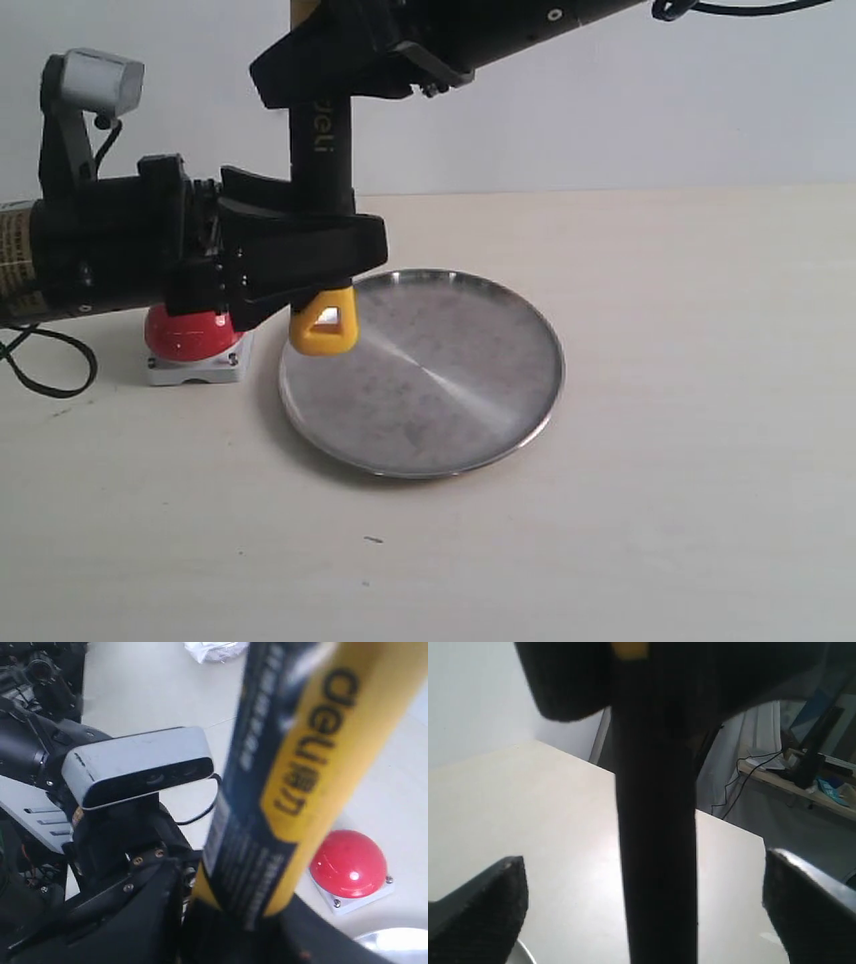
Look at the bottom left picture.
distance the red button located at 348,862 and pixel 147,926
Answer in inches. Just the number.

14.4

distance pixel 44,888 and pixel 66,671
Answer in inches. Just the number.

38.0

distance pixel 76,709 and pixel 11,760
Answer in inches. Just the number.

32.6

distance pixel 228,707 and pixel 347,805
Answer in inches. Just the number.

16.3

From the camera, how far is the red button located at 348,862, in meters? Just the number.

0.390

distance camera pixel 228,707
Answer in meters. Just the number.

0.826

